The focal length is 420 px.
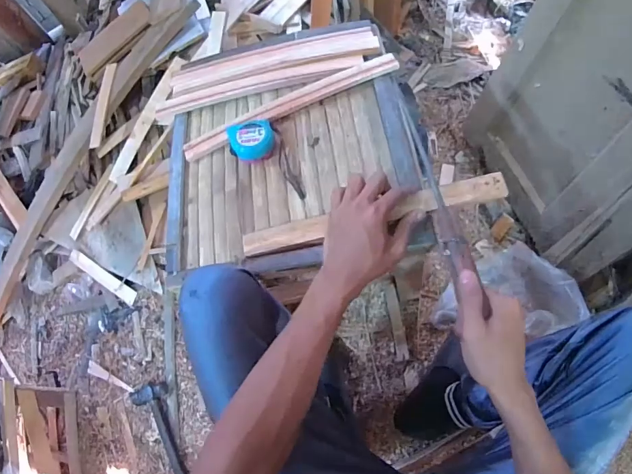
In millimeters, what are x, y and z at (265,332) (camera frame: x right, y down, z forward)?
(-53, 95, 415)

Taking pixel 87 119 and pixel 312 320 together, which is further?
pixel 87 119

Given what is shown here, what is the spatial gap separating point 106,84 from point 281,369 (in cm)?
84.2

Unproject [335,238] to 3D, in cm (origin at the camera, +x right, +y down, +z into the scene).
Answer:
(2.1, 0.2, 45.5)

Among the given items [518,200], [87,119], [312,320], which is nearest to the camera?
[312,320]

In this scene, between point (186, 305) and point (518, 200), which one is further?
point (518, 200)

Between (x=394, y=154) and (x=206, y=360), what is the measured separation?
1.096 ft

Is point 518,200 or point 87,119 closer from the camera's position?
point 518,200

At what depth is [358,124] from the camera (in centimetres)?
55.4

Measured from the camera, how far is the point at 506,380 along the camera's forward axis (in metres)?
0.328

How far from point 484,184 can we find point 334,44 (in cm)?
31.6

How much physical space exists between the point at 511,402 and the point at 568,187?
0.487 metres

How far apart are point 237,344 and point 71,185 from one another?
0.908 m

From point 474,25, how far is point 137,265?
3.739ft

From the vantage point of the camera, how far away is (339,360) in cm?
77.7

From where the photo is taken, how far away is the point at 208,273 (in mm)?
421

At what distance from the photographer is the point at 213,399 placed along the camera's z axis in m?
0.403

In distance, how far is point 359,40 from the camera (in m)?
0.589

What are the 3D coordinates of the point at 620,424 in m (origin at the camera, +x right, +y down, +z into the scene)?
(0.344, 0.220, 0.353)

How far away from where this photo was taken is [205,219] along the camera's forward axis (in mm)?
547

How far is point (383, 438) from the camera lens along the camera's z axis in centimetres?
72.9

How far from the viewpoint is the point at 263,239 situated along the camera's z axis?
49.3 centimetres

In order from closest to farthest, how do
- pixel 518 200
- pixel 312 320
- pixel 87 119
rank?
pixel 312 320
pixel 518 200
pixel 87 119
